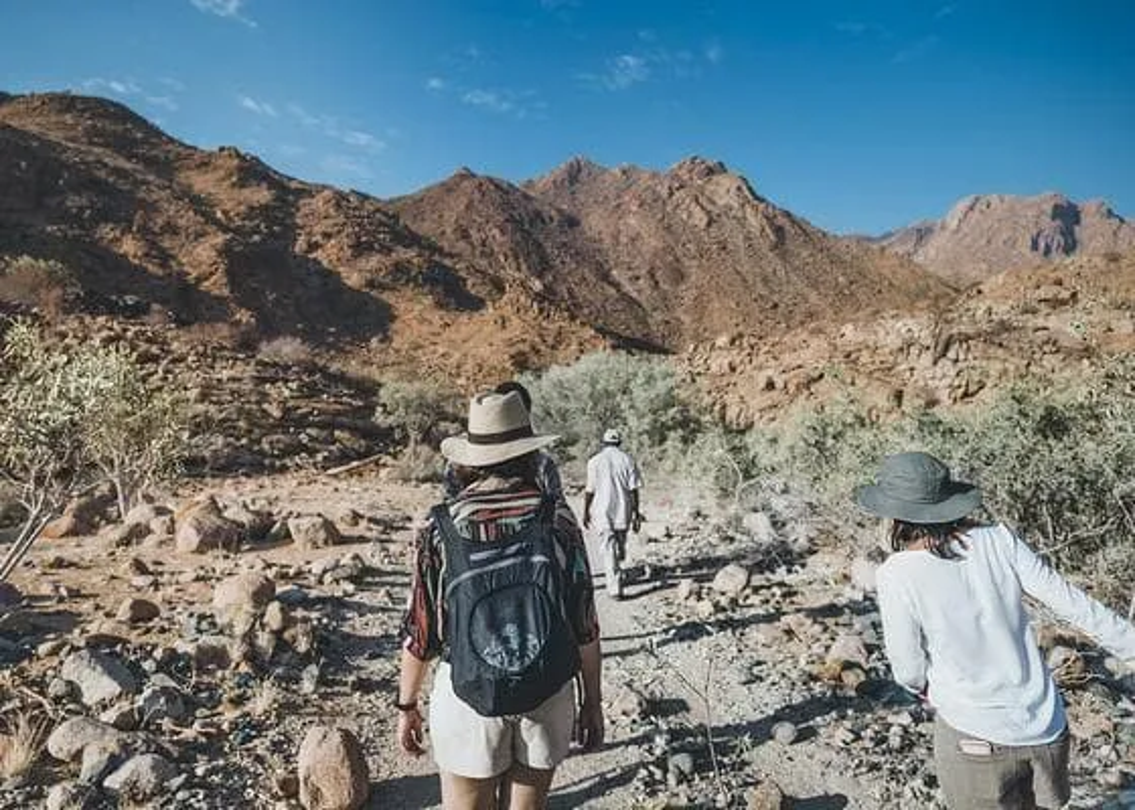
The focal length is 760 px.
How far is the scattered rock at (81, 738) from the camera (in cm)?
375.2
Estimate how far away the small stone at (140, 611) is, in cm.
584.0
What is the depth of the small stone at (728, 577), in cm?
677.3
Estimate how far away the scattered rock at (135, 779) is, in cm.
352.0
